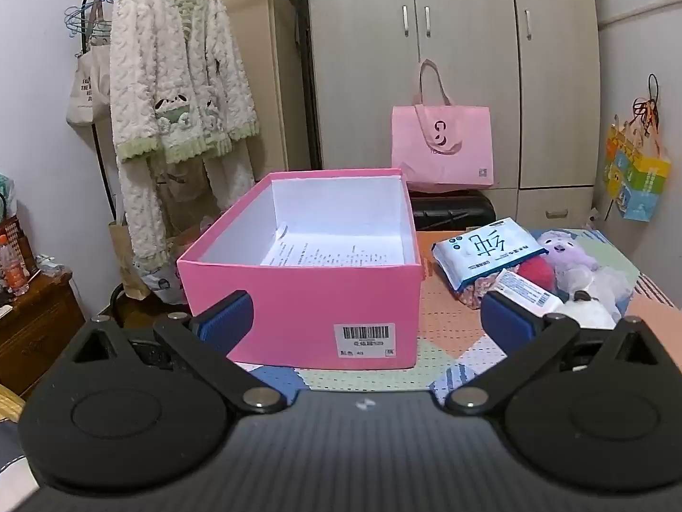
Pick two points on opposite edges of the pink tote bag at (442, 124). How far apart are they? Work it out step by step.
Real size ~ 31.0 cm
Endpoints: (391, 125), (490, 124)
Apparent size = sqrt((490 - 391)**2 + (125 - 124)**2) = 99 px
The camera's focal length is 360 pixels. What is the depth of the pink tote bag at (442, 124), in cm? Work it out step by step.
Distance from the camera = focal length * real size / apparent size = 360 * 31.0 / 99 = 112.7 cm
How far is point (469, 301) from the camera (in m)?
0.374
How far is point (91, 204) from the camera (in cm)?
118.6
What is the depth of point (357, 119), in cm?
115.9
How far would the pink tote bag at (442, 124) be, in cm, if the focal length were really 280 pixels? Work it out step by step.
Distance from the camera = focal length * real size / apparent size = 280 * 31.0 / 99 = 87.7 cm
